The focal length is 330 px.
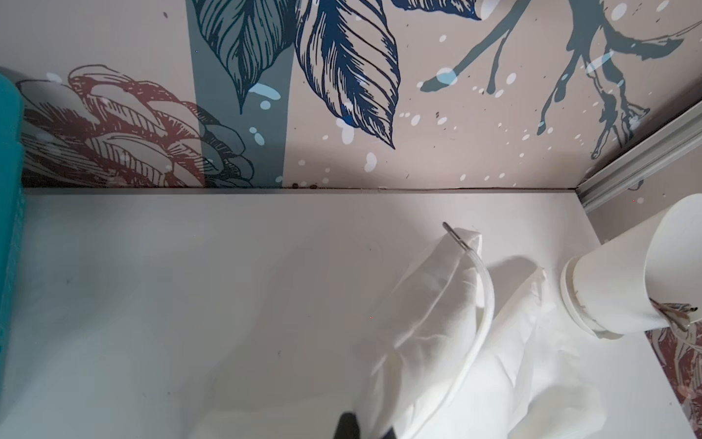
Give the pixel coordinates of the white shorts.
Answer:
(441, 333)

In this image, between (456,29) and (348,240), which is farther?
(348,240)

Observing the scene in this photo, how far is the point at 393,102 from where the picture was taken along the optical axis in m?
0.37

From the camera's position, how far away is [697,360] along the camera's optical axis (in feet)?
1.49

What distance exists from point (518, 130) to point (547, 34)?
0.13 meters

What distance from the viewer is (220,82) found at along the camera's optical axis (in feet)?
1.02

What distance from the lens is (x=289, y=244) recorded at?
14.53 inches

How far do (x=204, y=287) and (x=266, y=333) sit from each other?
0.237 feet

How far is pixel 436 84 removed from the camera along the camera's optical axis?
36.2cm

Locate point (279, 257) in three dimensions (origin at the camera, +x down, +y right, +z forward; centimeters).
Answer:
(3.9, -7.6, 35.9)

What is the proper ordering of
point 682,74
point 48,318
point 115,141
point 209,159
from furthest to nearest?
point 682,74
point 209,159
point 115,141
point 48,318

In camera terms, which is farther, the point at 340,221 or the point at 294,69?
the point at 340,221

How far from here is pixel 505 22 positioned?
0.32 meters

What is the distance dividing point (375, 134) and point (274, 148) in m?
0.12

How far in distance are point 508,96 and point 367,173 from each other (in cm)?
19.6

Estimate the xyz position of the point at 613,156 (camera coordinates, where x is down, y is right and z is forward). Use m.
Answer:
(-0.103, 0.462, 0.556)

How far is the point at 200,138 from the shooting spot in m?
0.35

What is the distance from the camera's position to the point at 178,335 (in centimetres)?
29.9
